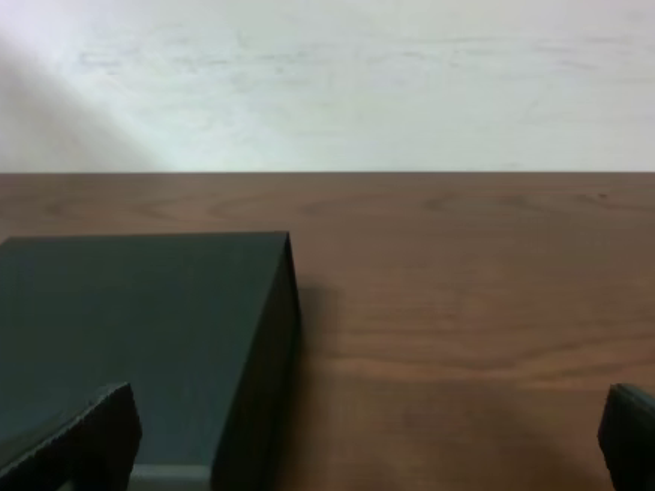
What's the distance from my viewpoint to the spot at pixel (249, 479) in millimeters? Use a full sentence. Answer: As far as I can tell, the spot at pixel (249, 479) is 230 mm from the camera.
What's the distance from my viewpoint to the spot at pixel (114, 253) in millimeters? Use a full sentence. Answer: As far as I can tell, the spot at pixel (114, 253) is 328 mm from the camera.
What's the distance from my viewpoint to the spot at pixel (583, 364) in millimeters? Use a full sentence. Answer: As far as I can tell, the spot at pixel (583, 364) is 311 mm from the camera.
What's the distance from my viewpoint to the spot at pixel (110, 111) in millimeters? Use a full sentence. Answer: As far as I can tell, the spot at pixel (110, 111) is 633 mm from the camera.
